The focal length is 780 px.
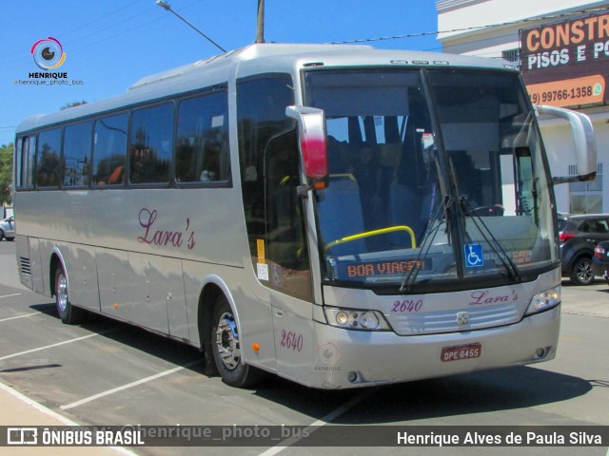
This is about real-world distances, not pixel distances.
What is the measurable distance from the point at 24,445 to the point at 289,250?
271 centimetres

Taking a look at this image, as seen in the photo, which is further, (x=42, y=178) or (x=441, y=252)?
(x=42, y=178)

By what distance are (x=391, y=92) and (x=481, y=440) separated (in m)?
3.05

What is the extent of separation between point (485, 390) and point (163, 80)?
5.70 meters

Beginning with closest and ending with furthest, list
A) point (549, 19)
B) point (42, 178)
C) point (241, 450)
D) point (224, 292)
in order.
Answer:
point (241, 450), point (224, 292), point (42, 178), point (549, 19)

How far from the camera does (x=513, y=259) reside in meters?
6.96

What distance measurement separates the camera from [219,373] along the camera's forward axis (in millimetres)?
8766

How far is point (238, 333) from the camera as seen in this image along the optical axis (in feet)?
26.2

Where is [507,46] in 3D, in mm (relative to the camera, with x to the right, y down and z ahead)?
(7711, -6916, 29688)

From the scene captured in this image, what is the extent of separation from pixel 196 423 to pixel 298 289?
156 centimetres

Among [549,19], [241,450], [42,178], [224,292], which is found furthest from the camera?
[549,19]

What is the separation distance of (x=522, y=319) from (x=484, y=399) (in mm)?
1032

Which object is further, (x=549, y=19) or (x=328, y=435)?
(x=549, y=19)

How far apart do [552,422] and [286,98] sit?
3.63 m

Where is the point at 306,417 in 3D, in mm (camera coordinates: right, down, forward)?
(22, 1724, 7105)

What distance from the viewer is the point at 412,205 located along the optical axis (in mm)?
6719

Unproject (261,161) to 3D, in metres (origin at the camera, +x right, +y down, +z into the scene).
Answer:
(-0.41, -0.63, 7.45)

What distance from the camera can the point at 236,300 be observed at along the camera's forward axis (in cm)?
794

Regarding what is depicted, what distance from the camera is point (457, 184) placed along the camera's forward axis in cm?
683

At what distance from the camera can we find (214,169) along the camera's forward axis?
8.38 m

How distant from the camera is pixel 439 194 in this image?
677 centimetres

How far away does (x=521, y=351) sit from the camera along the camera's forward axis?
6984mm

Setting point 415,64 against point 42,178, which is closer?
point 415,64
